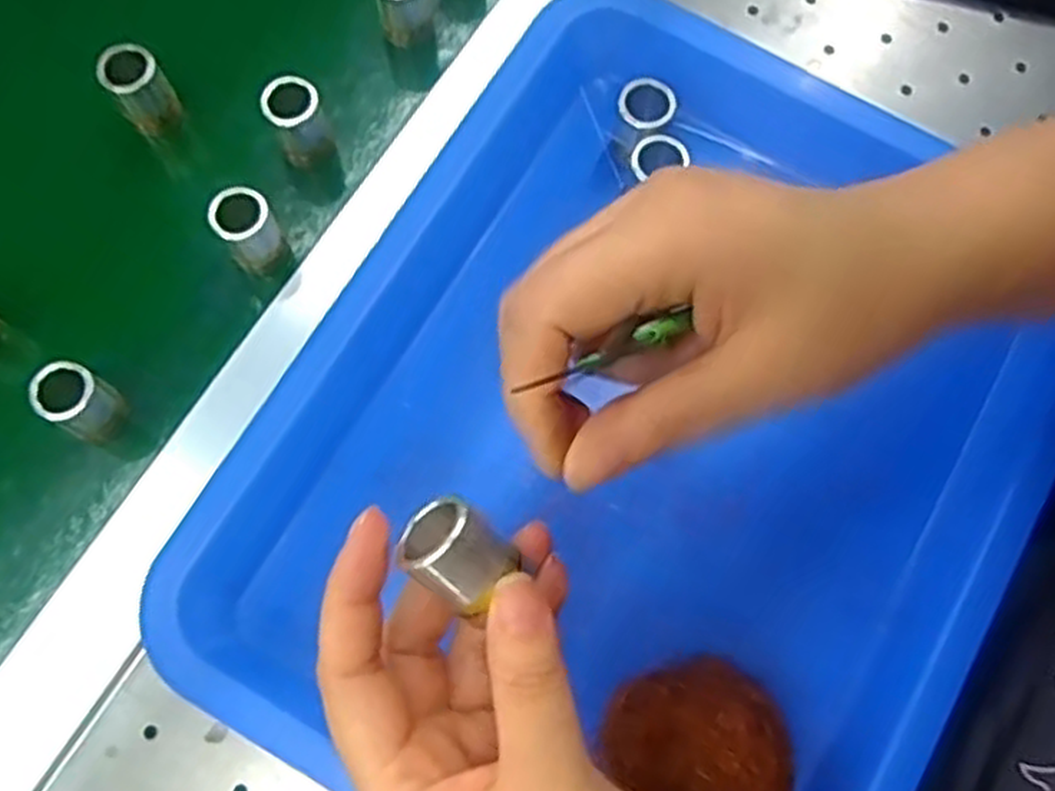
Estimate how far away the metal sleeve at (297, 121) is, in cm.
35.3
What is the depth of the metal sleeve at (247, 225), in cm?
33.9
